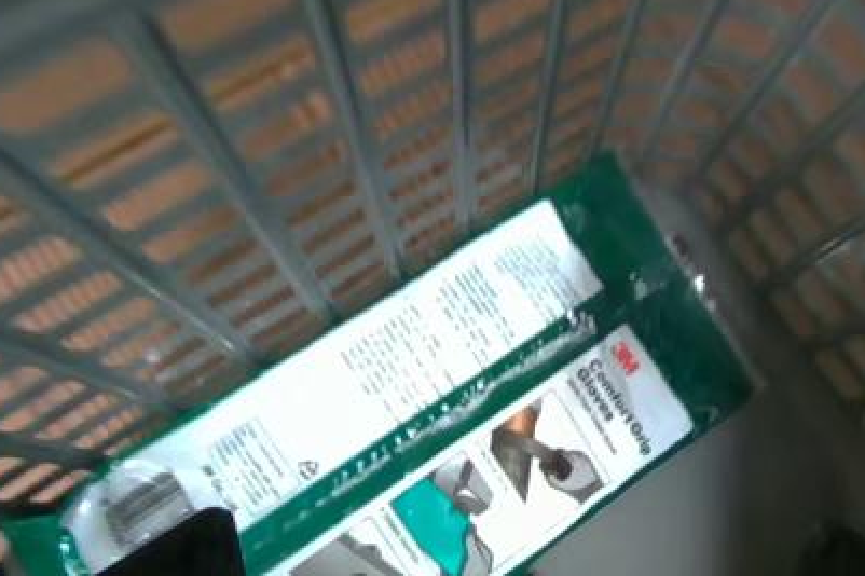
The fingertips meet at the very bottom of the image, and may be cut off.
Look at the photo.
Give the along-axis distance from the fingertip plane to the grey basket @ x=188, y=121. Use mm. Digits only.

84

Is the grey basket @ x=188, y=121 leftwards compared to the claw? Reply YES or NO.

YES.

